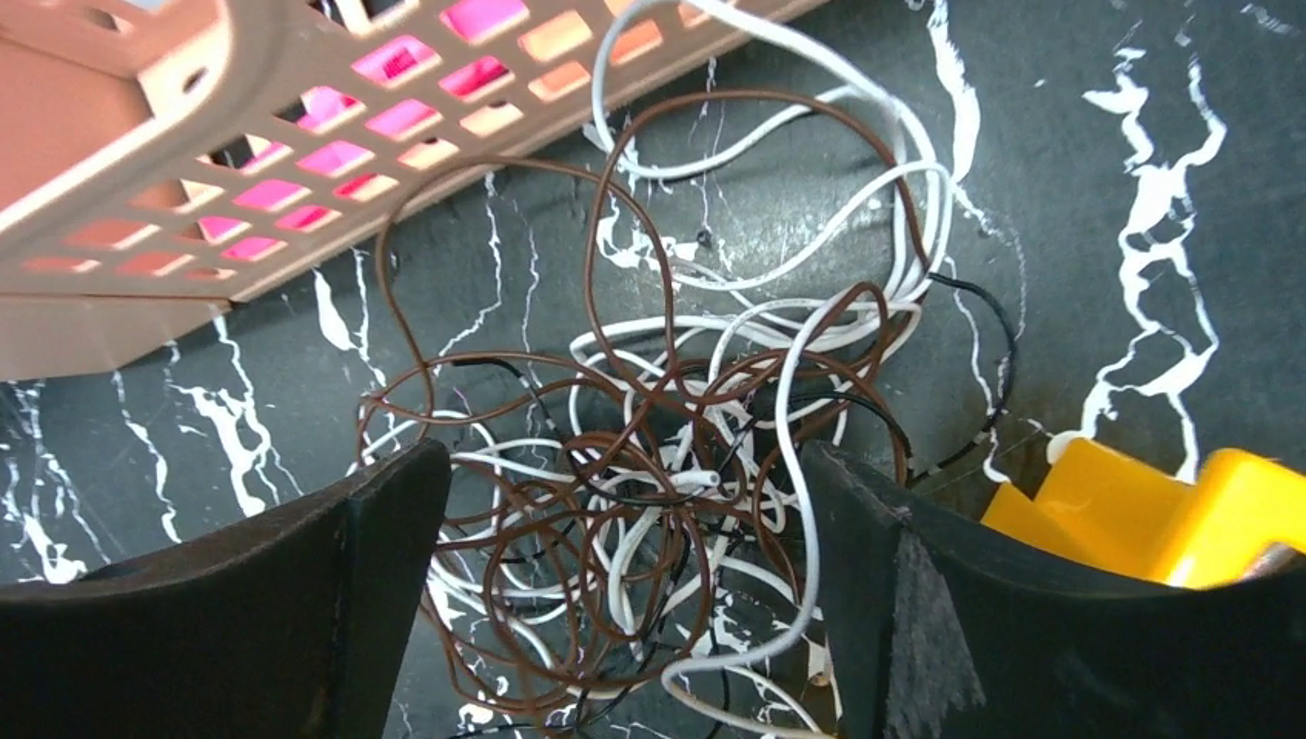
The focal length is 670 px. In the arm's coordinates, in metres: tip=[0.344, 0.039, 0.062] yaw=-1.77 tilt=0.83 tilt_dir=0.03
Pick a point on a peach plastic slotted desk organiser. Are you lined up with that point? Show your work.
Peach plastic slotted desk organiser: at (156, 230)
Going straight down, the gripper lands at: (663, 425)
Offset right in the picture ≈ -0.111 m
Offset up in the picture ≈ 0.052 m
Picture right, in the arm's axes = (cos(yaw), sin(yaw)) = (cos(-1.77), sin(-1.77)) = (-0.198, -0.980)
Picture up, in the arm's axes = (-sin(yaw), cos(yaw)) = (0.980, -0.198)
Move = offset right × picture right + offset up × picture up = -0.111 × (-0.198, -0.980) + 0.052 × (0.980, -0.198) = (0.073, 0.098) m
Target = tip + move = (0.344, 0.039) + (0.073, 0.098) = (0.417, 0.137) m
Length of the move = √(0.073² + 0.098²) = 0.122 m
Lined up (within 0.02 m)? 0.122 ≥ 0.02, so no
